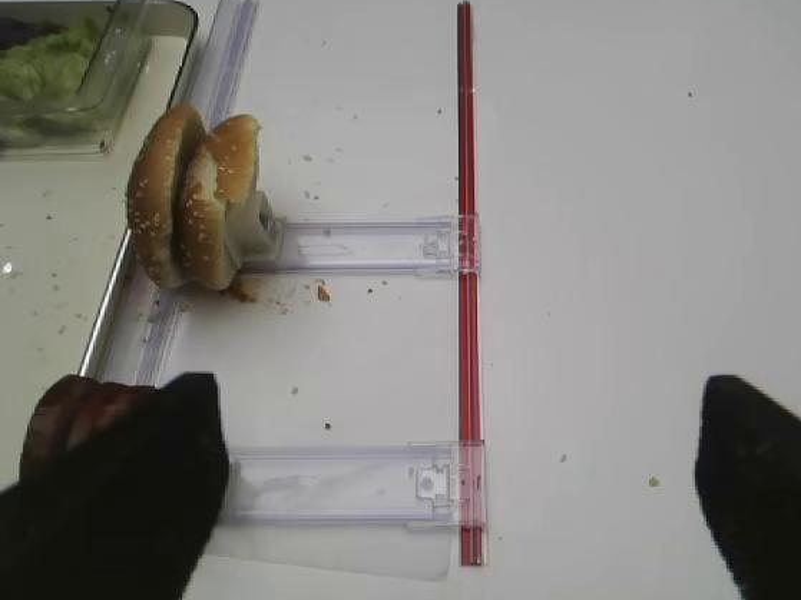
Find the left/right offset of the red strip relative to the tips of the gripper.
right by 0.5 cm
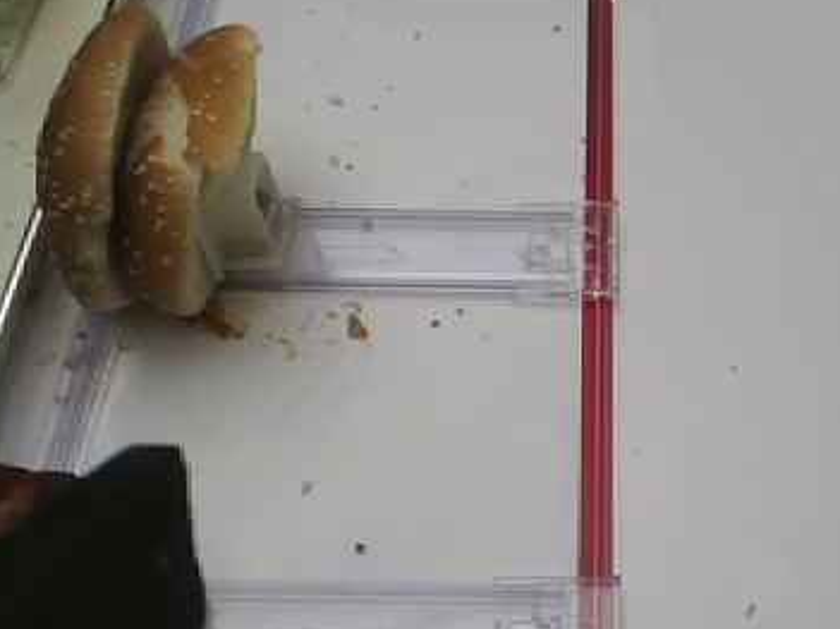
Find the left/right offset of the red strip relative to the tips of the gripper.
right by 0.2 cm
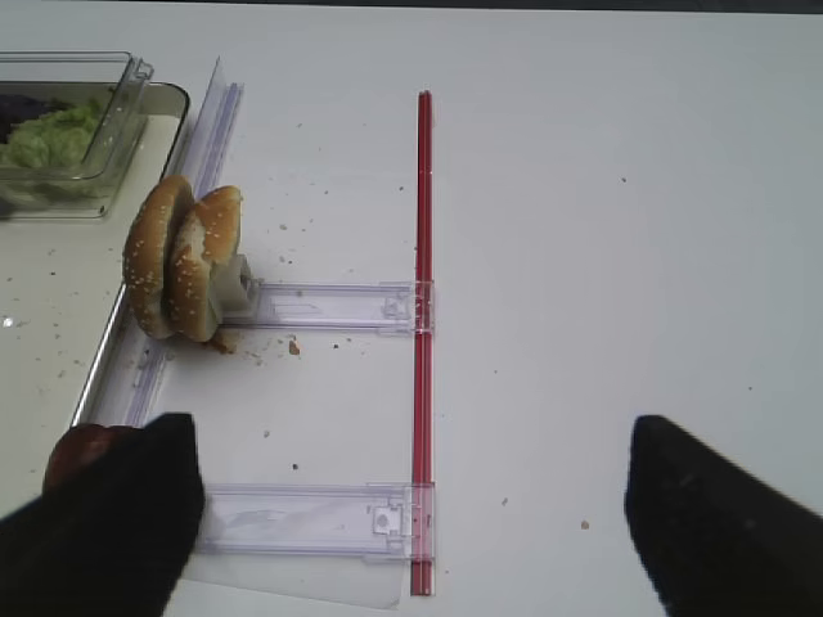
Find the left/right offset of the red strip relative to the tips of the gripper.
right by 0.5 cm
